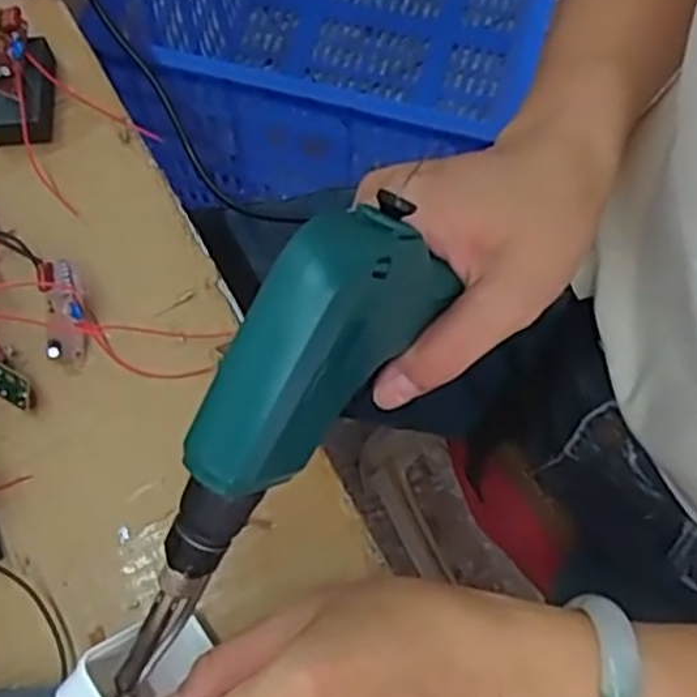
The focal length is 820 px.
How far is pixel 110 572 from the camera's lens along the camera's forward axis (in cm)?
32.3

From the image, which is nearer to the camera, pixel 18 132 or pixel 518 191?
pixel 518 191

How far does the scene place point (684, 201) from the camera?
29.4 cm

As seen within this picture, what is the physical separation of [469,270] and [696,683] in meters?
0.157

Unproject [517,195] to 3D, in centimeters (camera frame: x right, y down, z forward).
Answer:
(5.8, -5.4, 29.8)

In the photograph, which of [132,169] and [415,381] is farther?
[132,169]

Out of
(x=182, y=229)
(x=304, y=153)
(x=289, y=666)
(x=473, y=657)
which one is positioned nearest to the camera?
(x=289, y=666)

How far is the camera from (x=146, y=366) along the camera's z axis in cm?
34.9

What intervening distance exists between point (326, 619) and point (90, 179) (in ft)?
0.774

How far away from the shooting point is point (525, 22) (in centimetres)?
131.6

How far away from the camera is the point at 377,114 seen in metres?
0.844

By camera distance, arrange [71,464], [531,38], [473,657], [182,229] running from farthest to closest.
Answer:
[531,38] > [182,229] > [71,464] > [473,657]

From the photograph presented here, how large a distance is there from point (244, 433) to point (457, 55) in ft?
3.855

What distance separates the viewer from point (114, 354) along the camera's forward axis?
34.9 cm

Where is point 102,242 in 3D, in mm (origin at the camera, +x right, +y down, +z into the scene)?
(-115, -49, 372)

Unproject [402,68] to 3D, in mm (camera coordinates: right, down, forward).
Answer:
(77, -429, 1286)

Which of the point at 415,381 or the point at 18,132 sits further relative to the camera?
the point at 18,132

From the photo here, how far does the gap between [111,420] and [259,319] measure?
0.459ft

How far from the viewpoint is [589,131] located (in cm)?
32.3

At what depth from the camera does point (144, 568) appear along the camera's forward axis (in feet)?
1.060

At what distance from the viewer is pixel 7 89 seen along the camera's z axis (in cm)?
36.7

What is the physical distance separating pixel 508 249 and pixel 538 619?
0.129 m

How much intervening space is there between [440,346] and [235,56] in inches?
44.26
